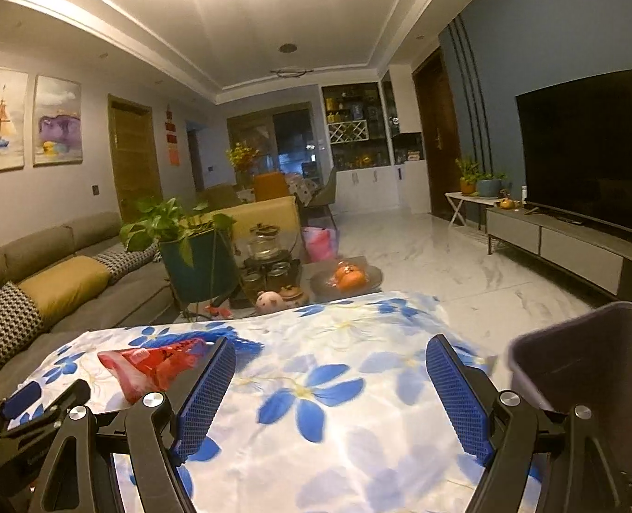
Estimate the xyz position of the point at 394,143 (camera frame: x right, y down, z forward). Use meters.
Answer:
(1.317, -1.953, 4.519)

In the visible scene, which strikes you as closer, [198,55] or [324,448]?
[324,448]

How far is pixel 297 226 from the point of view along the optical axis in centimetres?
215.3

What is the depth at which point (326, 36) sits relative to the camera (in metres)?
2.982

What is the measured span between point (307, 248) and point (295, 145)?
3.273 metres

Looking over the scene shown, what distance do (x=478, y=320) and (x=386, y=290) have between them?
27.29 inches

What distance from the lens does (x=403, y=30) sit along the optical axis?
2.622 meters

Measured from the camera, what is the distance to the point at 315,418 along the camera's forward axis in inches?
8.63

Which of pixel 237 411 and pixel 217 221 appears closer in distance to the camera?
pixel 237 411

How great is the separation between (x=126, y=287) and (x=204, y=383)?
5.566 feet

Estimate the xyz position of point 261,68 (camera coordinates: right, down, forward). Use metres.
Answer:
(-0.875, -2.932, 3.726)

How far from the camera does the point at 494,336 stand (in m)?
1.100

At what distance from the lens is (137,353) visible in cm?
24.6

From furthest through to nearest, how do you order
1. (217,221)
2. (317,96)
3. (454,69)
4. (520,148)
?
(317,96) > (454,69) > (520,148) > (217,221)

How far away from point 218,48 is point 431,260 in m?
3.503

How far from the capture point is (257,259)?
1.038 metres

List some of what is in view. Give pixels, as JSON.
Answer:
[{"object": "grey trash bin", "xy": [609, 382]}, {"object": "TV", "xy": [609, 150]}]

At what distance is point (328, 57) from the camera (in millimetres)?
3668
